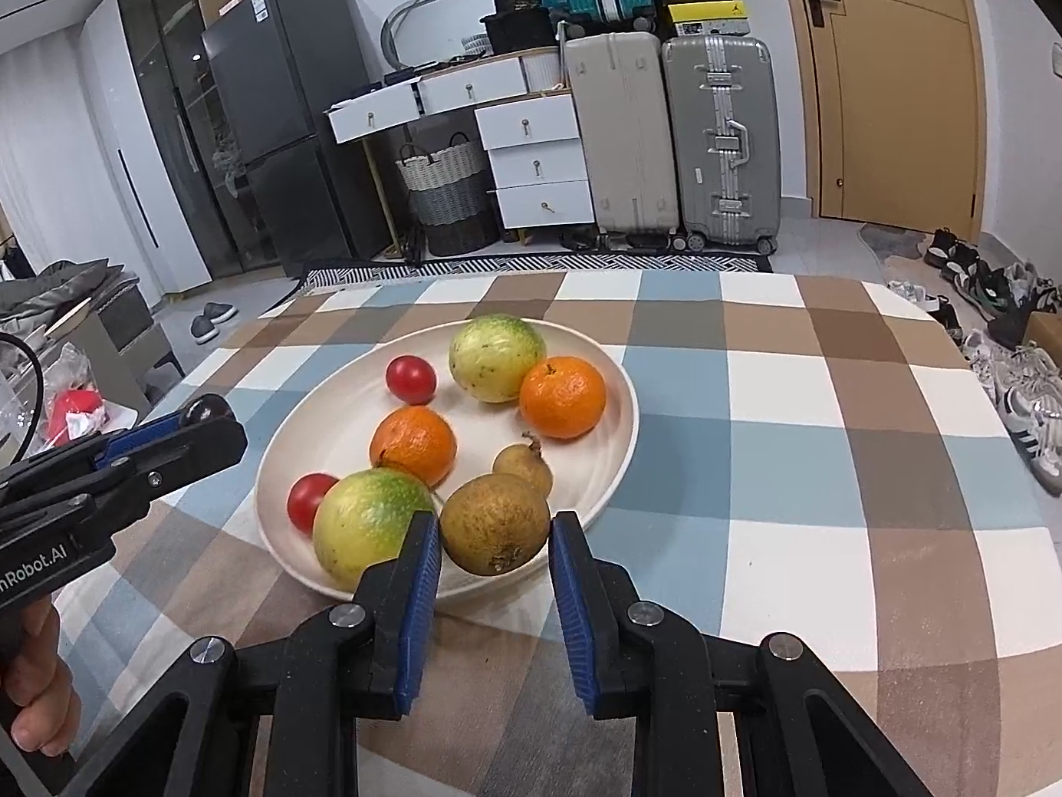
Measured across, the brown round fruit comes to 3 centimetres.
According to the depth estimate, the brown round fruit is 11 centimetres from the camera.
